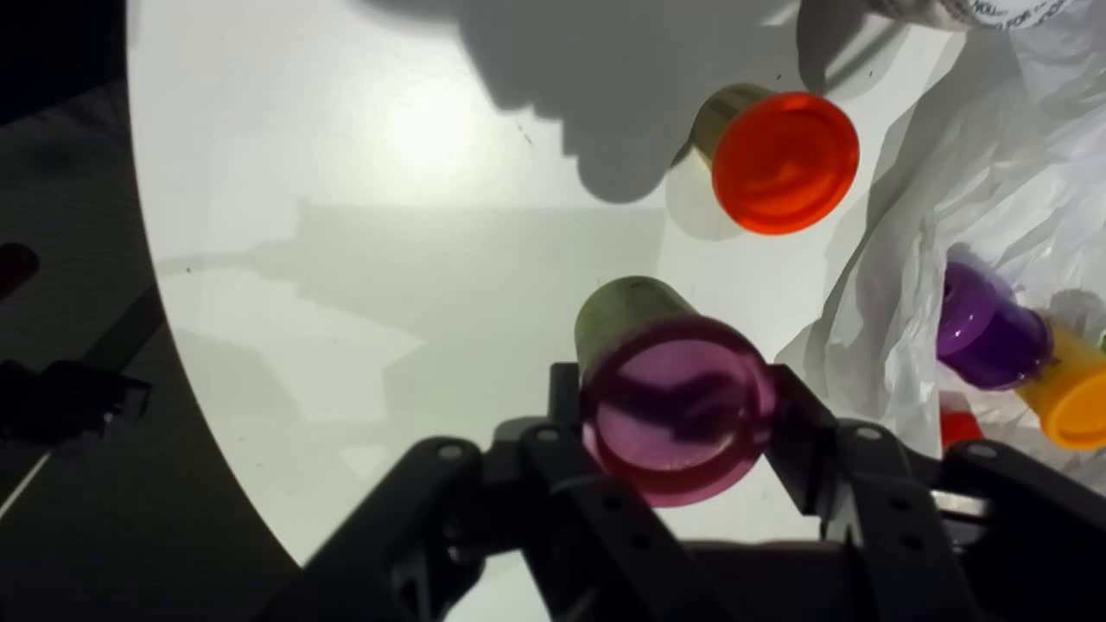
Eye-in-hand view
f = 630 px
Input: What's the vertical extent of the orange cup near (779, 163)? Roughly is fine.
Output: 2in
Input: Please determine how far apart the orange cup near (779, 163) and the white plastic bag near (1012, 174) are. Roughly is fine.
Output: 3in
